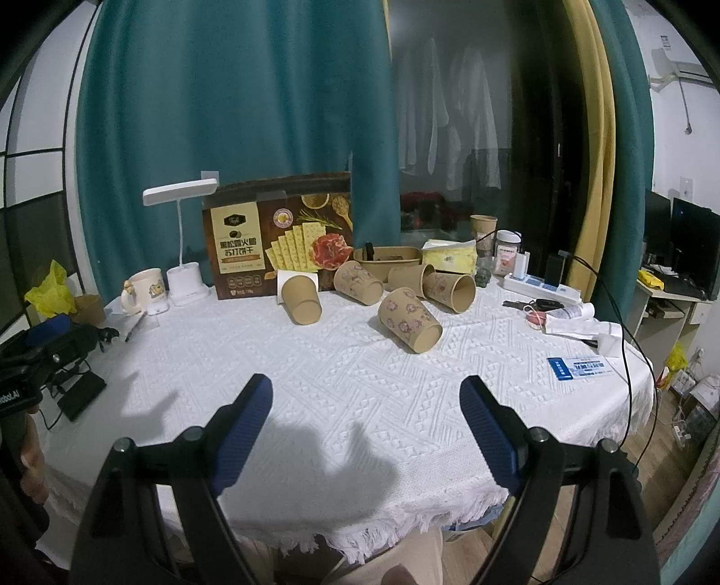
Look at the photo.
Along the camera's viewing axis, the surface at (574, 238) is 803 millimeters out.
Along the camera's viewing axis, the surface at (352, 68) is 463 millimeters out.
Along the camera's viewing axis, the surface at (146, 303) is 521 millimeters out.
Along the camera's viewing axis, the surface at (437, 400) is 313 millimeters out.
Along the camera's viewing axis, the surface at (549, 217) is 923 millimeters out.
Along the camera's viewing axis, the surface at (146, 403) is 282 millimeters out.
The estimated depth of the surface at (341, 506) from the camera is 196 millimeters.
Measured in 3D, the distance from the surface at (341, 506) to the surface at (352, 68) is 764 millimeters.
